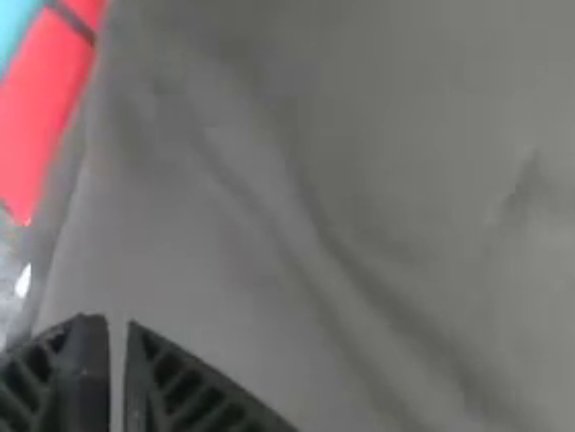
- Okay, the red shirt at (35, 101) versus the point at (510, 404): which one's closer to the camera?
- That would be the red shirt at (35, 101).
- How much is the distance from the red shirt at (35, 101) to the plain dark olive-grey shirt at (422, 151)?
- Somewhere around 3.6 inches.
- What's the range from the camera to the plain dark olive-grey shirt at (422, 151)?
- 8.9 inches or so.
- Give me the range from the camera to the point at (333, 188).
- The point at (333, 188) sits about 9.0 inches away.
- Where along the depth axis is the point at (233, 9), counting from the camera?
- Its depth is about 8.5 inches.
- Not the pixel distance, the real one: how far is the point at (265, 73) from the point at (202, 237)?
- approx 1.7 inches
